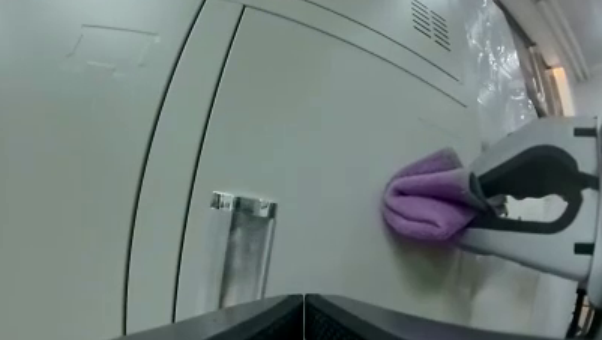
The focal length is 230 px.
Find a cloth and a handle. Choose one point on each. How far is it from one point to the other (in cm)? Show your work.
Cloth: pixel (425, 200), depth ~ 13.9 cm
Handle: pixel (240, 245), depth ~ 13.8 cm
Difference in the image plane ~ 12.4 cm
Depth difference = 13.9 - 13.8 = 0.1 cm
Total distance = sqrt(difference in the image plane**2 + depth difference**2) = sqrt(12.4**2 + 0.1**2) = 12.4 cm
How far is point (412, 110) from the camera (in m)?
0.197
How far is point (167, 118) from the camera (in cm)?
12.9
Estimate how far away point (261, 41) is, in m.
0.154
